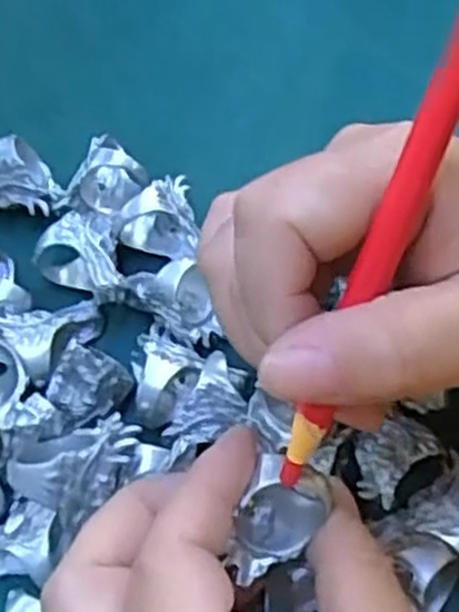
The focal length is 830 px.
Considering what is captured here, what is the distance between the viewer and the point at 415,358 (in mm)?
176

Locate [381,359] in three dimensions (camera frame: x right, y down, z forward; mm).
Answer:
(32, 11, 175)

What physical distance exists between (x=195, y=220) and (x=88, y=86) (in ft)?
0.306

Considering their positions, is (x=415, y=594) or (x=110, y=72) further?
(x=110, y=72)

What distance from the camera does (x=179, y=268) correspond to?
0.286m

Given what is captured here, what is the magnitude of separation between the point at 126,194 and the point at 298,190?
6.37 inches

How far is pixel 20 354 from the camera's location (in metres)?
0.284

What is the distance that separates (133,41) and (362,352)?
24.8 cm

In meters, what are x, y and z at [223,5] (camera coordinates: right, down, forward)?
(-0.003, -0.144, 0.382)

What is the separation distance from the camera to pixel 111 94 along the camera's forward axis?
0.359 meters

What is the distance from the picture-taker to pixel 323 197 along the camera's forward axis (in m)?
0.177

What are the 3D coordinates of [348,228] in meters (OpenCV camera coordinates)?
(0.026, -0.017, 0.180)

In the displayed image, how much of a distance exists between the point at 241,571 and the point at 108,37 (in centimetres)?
25.0

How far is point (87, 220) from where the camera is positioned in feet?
1.018

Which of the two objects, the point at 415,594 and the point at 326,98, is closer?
the point at 415,594

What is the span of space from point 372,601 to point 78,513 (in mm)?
91

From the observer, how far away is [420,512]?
10.02 inches

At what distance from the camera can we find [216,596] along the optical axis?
18.4cm

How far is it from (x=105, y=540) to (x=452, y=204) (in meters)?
0.113

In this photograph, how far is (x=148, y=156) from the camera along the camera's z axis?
34.6 cm
